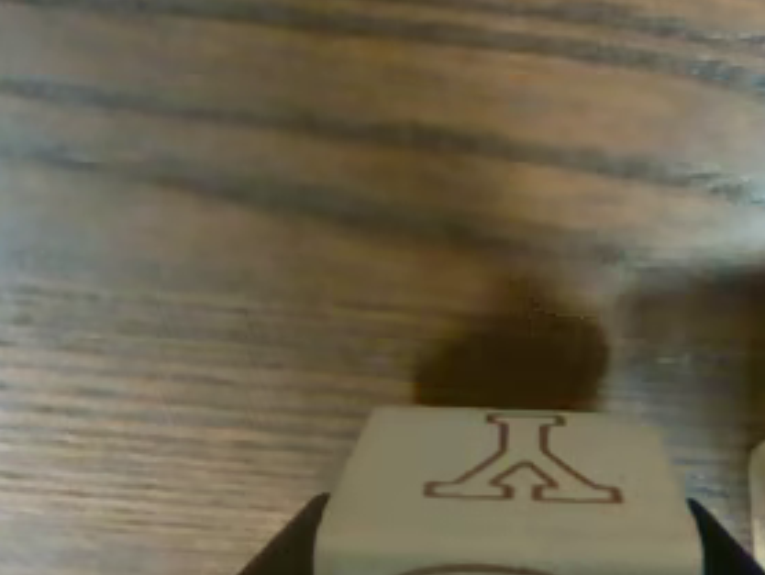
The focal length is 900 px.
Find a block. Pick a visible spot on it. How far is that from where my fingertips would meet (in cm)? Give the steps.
Where the fingertips would meet: at (499, 542), depth ≈ 9.5 cm
Block: at (504, 548), depth ≈ 7.3 cm
Ahead = object depth - fingertip depth = 7.3 - 9.5 = -2.2 cm
Right of the fingertips ≈ 0.1 cm
Down from the fingertips ≈ -0.8 cm
Total distance = √(ahead² + right² + down²) = √((-2.2)² + 0.1² + (-0.8)²) = 2.3 cm
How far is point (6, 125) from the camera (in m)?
0.086
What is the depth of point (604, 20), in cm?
8.6
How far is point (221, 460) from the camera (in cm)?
10.4
